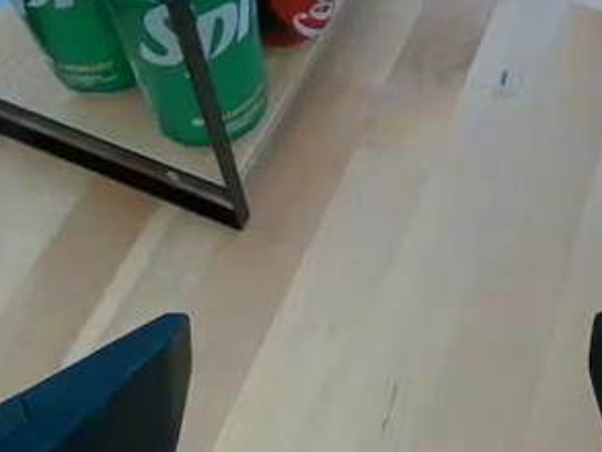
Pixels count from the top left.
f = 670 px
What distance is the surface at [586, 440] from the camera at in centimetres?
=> about 32.2 centimeters
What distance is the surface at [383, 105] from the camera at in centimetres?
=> about 42.4 centimeters
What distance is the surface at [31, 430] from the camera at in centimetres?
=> about 6.8 centimeters
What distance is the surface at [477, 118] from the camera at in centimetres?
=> about 41.6 centimeters
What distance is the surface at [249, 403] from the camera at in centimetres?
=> about 34.1 centimeters
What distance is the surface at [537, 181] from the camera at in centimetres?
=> about 39.2 centimeters
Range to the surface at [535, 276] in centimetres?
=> about 36.4 centimeters
